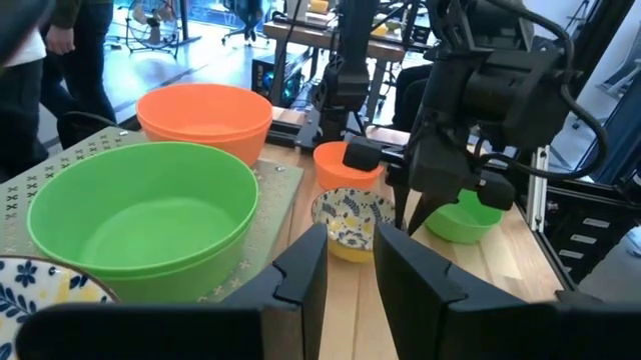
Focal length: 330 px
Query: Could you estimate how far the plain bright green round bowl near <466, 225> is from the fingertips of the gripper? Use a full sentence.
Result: The gap from the gripper tips to the plain bright green round bowl near <466, 225> is around 0.388 m.
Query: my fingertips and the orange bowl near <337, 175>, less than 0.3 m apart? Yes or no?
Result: no
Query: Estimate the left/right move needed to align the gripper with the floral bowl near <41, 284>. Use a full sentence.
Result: The side-to-side move that centers the gripper on the floral bowl near <41, 284> is 0.120 m to the left.
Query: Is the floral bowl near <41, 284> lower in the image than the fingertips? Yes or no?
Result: Yes.
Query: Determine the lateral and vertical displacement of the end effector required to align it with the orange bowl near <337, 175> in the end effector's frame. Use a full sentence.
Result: The gripper should go 0.011 m to the right and 0.107 m down.
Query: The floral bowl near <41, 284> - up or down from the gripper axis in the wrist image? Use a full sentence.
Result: Judging by the wrist camera, the tool tip reaches alignment with the floral bowl near <41, 284> by moving down.
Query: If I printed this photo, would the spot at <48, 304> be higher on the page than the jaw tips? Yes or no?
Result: No.
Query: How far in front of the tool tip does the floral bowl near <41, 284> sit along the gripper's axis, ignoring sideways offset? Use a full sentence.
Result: Along the gripper's pointing direction, the floral bowl near <41, 284> lies ahead of the fingertips by 0.007 m.
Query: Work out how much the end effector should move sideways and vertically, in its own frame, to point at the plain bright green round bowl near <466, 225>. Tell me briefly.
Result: Shift 0.187 m to the right and 0.152 m down.
